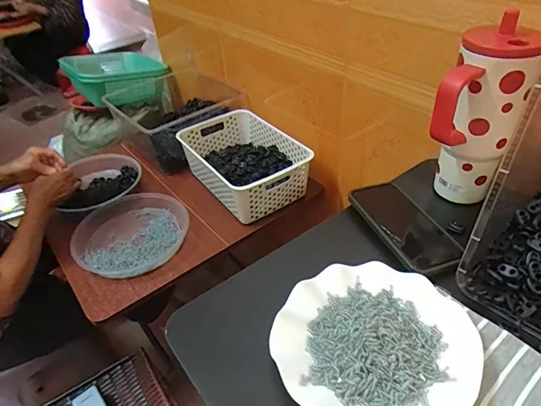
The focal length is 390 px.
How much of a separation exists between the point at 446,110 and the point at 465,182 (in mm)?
126

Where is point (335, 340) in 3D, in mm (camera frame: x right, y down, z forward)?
(64, 135, 387)

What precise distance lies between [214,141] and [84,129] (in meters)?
0.660

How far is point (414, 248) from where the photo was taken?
2.032ft

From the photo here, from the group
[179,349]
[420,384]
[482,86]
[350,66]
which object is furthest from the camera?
[350,66]

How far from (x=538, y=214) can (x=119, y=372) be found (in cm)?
82.7

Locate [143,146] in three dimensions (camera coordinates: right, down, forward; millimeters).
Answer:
(-364, -160, 1128)

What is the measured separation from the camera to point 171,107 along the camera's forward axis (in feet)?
5.217

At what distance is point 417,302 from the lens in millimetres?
415

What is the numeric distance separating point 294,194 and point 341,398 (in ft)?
1.945

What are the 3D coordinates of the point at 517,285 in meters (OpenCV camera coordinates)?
(0.253, 0.084, 0.405)

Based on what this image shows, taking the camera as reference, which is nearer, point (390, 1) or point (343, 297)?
point (343, 297)

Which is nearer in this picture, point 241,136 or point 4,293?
point 4,293

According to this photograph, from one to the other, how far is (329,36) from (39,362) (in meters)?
0.964

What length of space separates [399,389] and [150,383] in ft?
2.069

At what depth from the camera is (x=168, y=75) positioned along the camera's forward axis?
146.5 cm

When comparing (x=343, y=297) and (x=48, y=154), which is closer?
(x=343, y=297)

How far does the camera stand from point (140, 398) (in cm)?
79.7

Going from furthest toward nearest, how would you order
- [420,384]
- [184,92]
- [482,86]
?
1. [184,92]
2. [482,86]
3. [420,384]

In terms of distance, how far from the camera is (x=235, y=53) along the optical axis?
3.692 ft

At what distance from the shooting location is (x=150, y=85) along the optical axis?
139.2 centimetres

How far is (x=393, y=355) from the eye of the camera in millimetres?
360

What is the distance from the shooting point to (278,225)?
924mm
